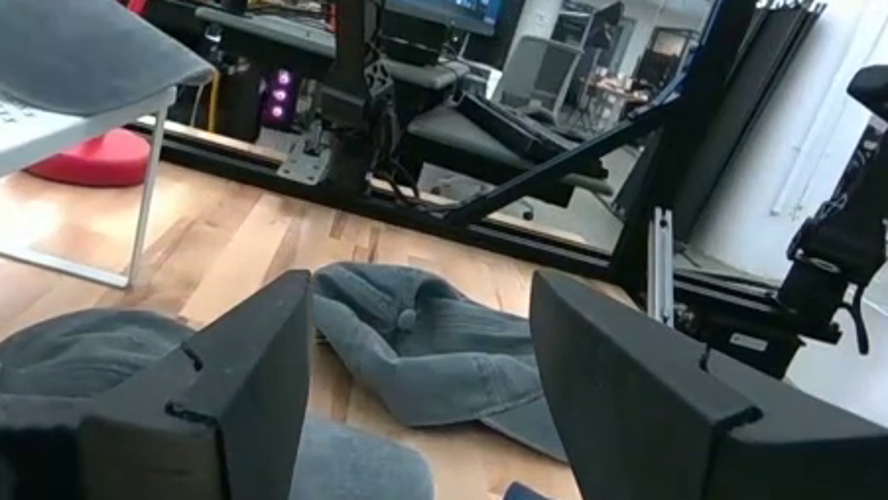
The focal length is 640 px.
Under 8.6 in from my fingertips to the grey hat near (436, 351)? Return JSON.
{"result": false}

